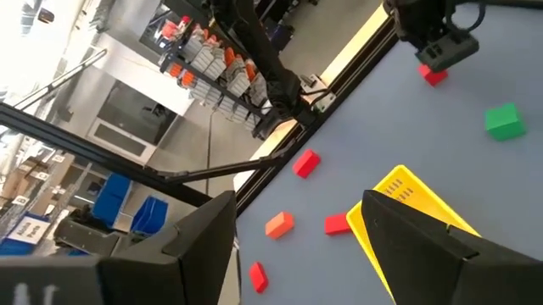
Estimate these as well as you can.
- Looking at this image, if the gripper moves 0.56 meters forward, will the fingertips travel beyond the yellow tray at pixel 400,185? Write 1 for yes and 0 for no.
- 1
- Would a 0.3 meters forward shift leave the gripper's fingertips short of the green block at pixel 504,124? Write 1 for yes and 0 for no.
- 0
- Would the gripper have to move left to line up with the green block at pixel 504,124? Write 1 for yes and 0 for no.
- 0
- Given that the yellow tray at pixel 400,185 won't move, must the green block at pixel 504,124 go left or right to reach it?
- Left.
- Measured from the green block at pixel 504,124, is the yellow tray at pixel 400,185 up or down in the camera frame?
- Down.
